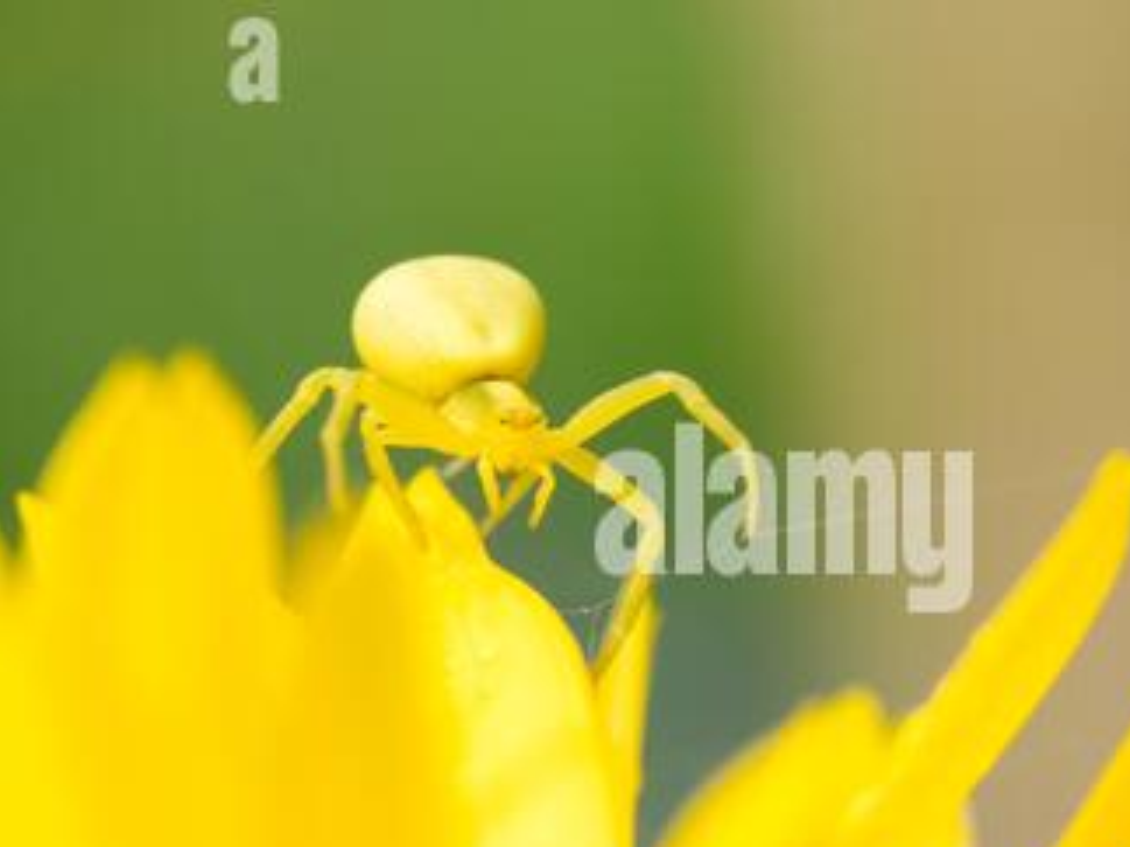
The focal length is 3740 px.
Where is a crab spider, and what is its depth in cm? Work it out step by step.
Pixel: (484, 407)
Endpoints: (355, 341), (753, 530)
Size in the image = √((753 - 355)² + (530 - 341)²) = 441 px
Real size ≈ 1.3 cm
Depth = focal length · real size / size in the image = 3740 · 1.3 / 441 = 11.0 cm
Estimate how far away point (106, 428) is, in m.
0.077
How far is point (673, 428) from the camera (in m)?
0.126
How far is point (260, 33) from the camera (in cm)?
14.1
